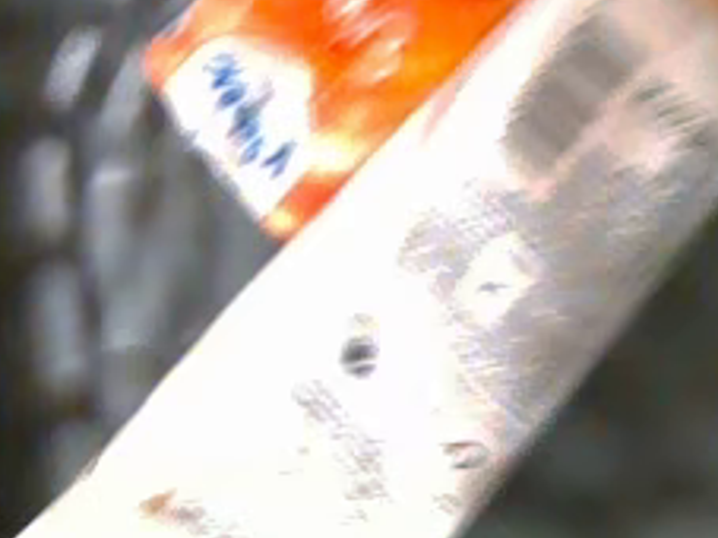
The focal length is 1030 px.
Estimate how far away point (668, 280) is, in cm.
21.1
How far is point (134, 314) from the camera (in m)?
0.230
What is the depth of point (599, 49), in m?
0.167
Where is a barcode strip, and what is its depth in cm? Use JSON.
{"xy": [593, 61], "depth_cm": 16.7}
